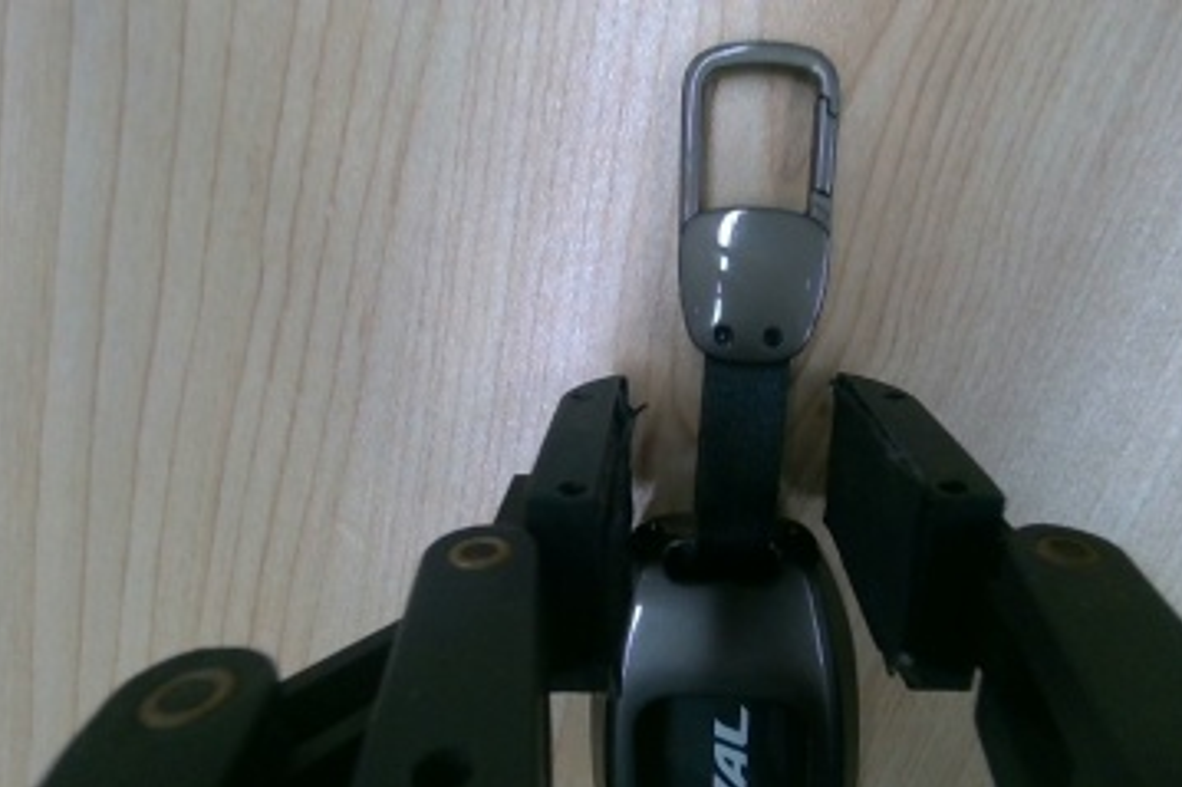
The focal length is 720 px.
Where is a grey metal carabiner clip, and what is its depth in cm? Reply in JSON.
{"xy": [752, 251], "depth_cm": 8.4}
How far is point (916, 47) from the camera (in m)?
0.096
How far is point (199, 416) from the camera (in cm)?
12.1
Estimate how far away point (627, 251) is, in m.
0.107
